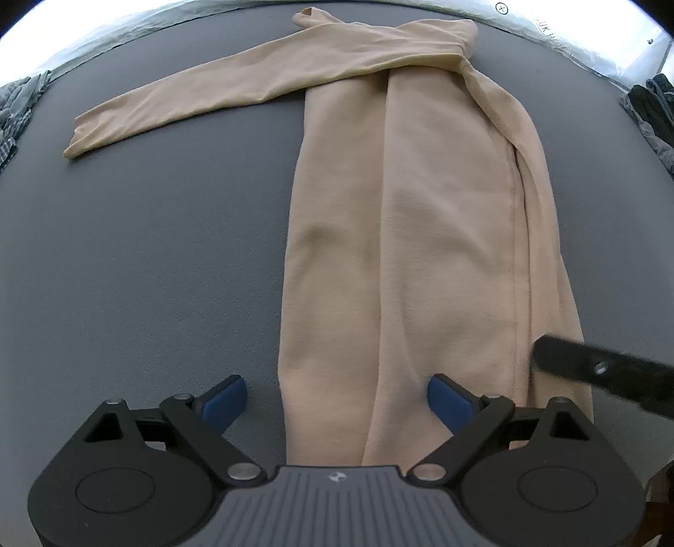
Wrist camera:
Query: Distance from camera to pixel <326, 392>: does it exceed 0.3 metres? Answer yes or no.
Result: No.
